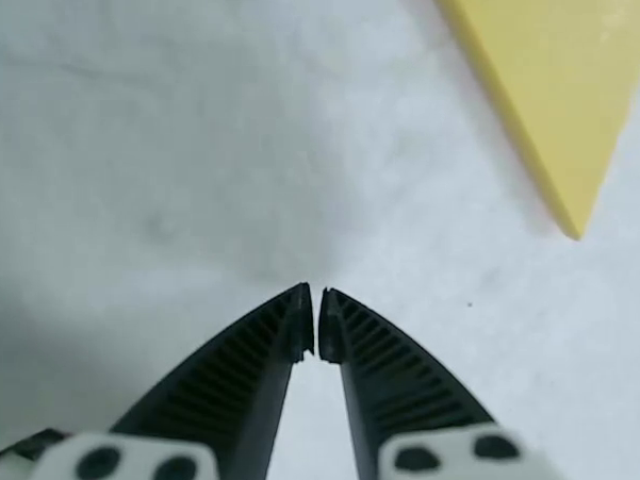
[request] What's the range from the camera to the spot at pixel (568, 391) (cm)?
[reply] ~15 cm
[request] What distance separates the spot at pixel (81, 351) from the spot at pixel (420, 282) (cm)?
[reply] ~10 cm
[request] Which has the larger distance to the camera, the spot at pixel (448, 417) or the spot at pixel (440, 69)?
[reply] the spot at pixel (440, 69)
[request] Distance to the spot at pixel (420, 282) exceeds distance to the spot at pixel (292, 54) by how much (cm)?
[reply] ~2 cm
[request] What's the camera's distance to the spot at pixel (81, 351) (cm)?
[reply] ~14 cm
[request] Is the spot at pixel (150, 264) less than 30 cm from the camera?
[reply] yes
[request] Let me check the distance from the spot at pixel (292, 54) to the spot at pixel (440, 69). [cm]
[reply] ~4 cm
